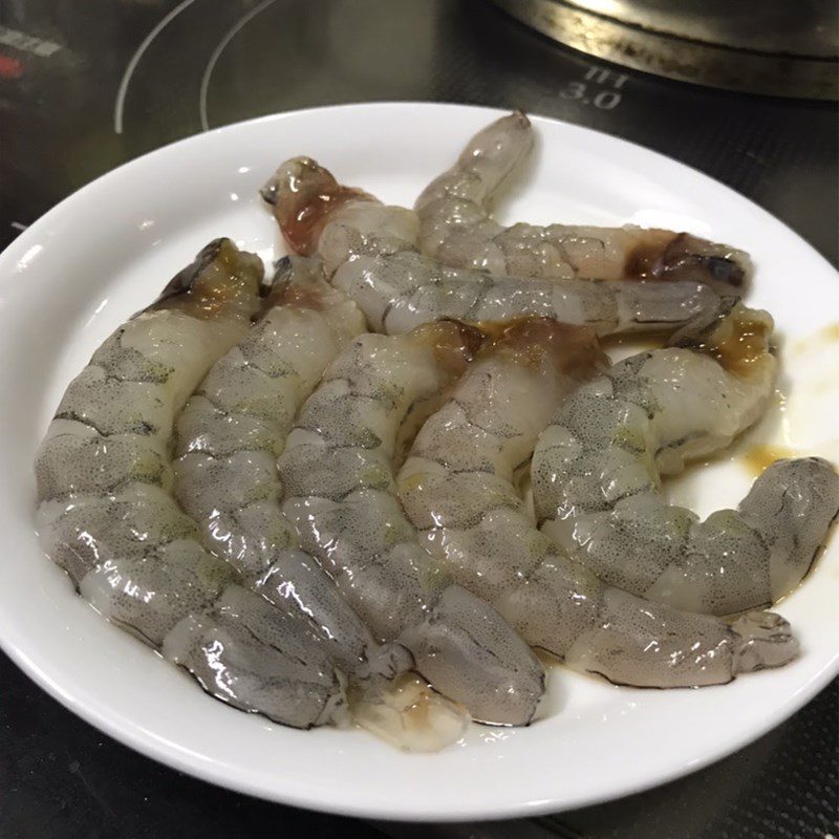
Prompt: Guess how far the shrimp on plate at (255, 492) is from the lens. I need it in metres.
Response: Approximately 0.260 m.

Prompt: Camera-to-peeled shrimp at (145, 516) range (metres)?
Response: Approximately 0.254 m.

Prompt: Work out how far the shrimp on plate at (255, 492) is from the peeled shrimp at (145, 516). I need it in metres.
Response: Approximately 0.020 m.

